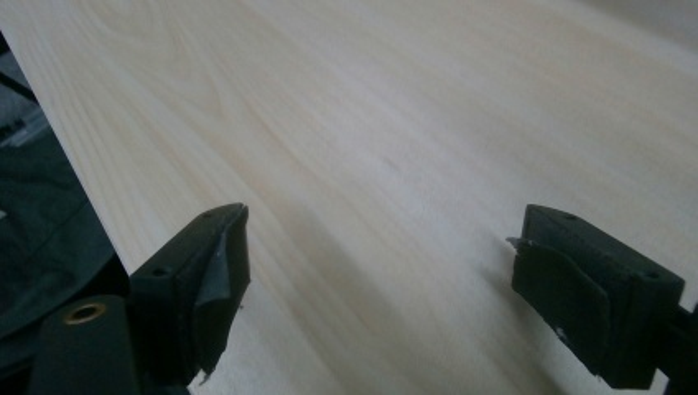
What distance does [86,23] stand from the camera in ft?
0.667

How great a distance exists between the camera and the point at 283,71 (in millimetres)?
161

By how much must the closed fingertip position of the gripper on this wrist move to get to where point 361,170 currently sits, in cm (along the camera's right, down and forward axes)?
(-0.4, -1.7, 2.1)

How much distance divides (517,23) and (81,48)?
222 millimetres

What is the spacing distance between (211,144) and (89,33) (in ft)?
0.397

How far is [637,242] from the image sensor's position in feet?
0.353

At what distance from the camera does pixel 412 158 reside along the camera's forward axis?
0.132 meters

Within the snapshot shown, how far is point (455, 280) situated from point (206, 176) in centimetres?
10.3

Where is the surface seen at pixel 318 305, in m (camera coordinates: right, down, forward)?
(-0.010, 0.035, 0.117)

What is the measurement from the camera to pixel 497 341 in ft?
0.340

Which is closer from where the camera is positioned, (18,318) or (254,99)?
(254,99)

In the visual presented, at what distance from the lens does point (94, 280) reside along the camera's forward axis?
20.7cm

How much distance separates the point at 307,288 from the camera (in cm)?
12.0

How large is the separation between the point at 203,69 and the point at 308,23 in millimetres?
55

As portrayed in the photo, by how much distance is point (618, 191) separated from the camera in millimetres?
114

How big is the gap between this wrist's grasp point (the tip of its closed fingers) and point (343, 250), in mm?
19

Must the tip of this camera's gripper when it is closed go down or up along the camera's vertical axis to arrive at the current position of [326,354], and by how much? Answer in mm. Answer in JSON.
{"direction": "down", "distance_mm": 42}

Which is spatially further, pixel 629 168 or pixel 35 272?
pixel 35 272

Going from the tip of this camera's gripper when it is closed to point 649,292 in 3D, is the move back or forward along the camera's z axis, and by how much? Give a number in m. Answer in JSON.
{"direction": "back", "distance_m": 0.054}

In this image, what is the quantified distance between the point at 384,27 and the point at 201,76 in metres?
0.088

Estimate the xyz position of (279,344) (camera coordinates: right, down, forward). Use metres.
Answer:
(-0.022, 0.047, 0.114)

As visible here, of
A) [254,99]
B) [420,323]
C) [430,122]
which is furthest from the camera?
[254,99]

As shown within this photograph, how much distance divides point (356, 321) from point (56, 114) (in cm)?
17.9

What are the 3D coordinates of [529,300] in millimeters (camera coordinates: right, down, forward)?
(43, 24, 84)

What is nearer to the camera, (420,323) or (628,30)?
(420,323)

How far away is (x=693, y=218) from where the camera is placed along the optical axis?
0.108 metres

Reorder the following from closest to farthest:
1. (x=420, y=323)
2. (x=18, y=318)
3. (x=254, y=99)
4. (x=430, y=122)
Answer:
1. (x=420, y=323)
2. (x=430, y=122)
3. (x=254, y=99)
4. (x=18, y=318)
